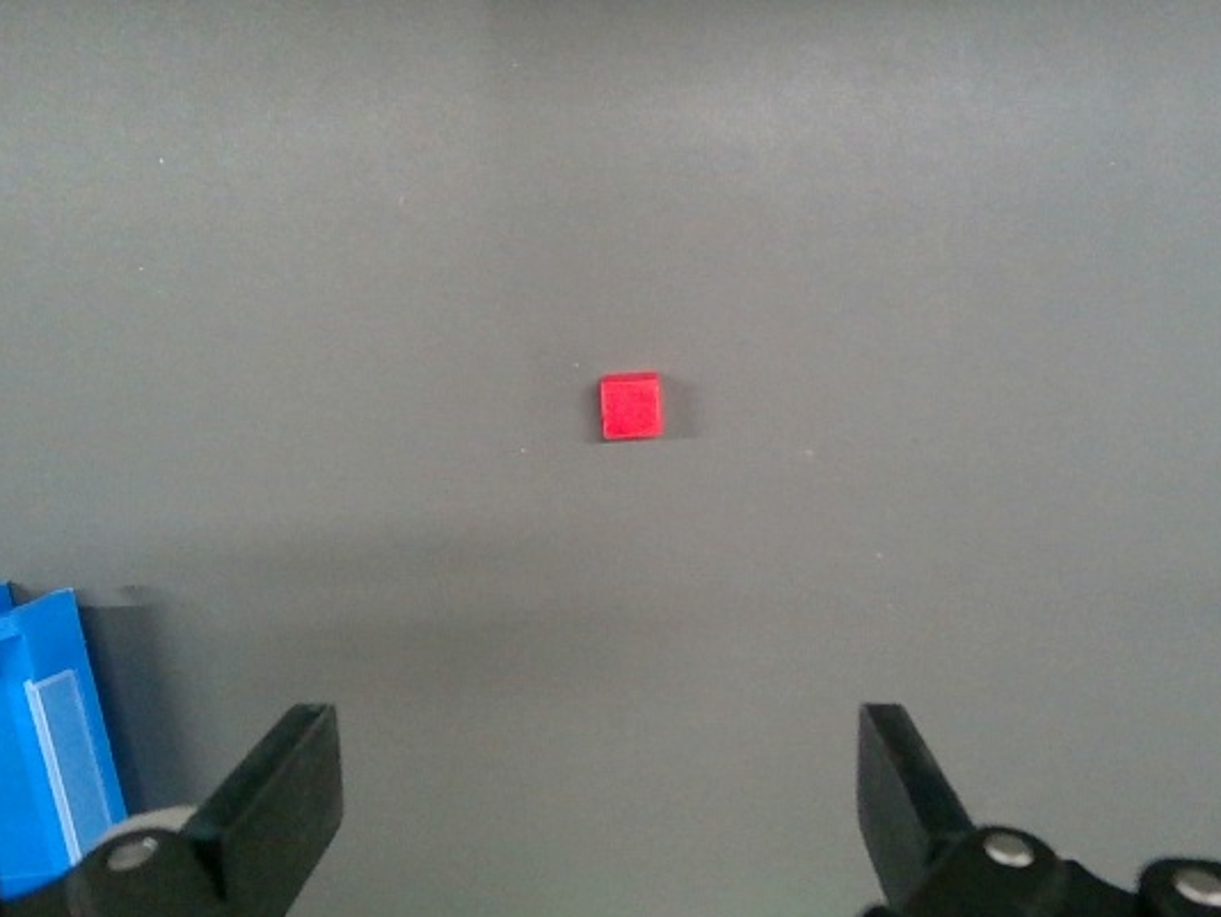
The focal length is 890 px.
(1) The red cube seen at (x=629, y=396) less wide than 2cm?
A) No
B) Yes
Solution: A)
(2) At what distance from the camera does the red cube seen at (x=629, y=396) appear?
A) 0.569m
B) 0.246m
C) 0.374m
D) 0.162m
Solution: A)
